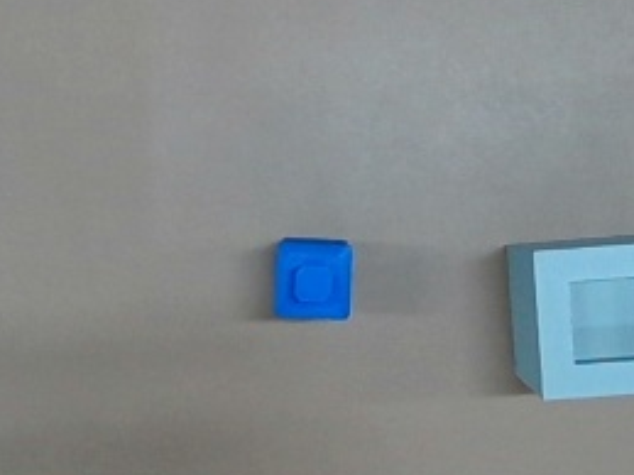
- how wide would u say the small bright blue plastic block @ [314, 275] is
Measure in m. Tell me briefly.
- Just about 0.046 m.
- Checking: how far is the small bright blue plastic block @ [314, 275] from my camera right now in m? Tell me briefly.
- I'd say 0.575 m.
